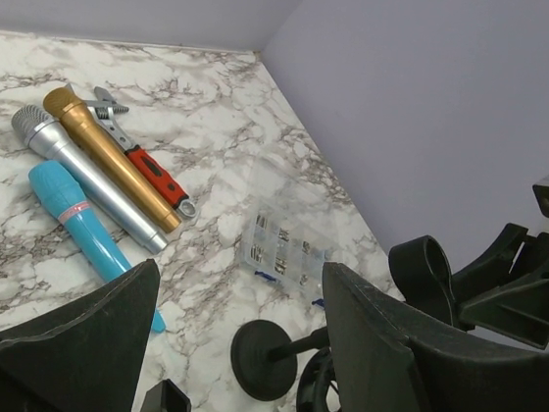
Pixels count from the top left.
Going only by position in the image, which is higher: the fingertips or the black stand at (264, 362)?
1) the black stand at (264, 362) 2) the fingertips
2)
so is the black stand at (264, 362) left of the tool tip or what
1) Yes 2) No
2)
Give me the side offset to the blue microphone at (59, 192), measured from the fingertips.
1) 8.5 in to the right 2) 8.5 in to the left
2)
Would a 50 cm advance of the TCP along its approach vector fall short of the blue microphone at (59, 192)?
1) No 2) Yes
1)
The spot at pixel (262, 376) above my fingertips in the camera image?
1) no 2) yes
1)
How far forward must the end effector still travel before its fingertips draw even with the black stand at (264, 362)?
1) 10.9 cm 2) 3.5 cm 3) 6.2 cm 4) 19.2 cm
1)
